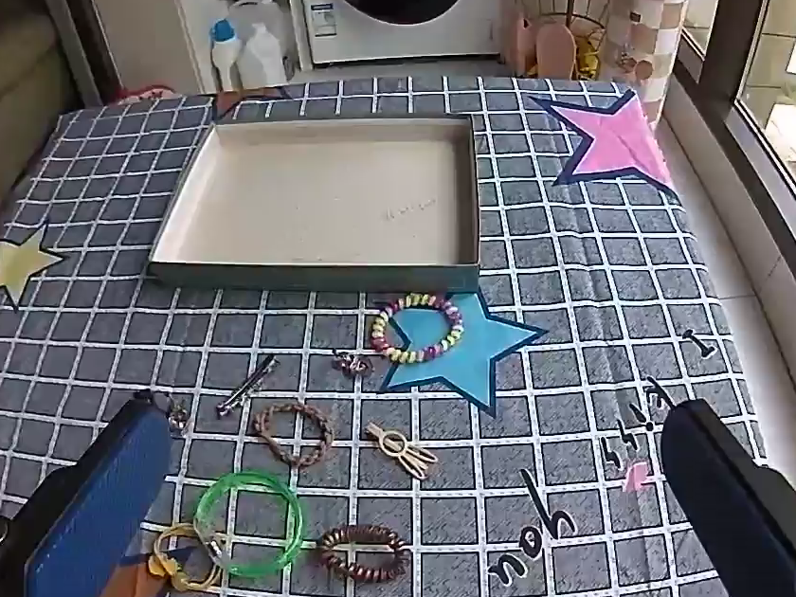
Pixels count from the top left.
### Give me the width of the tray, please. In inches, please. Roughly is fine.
Maybe 12 in.

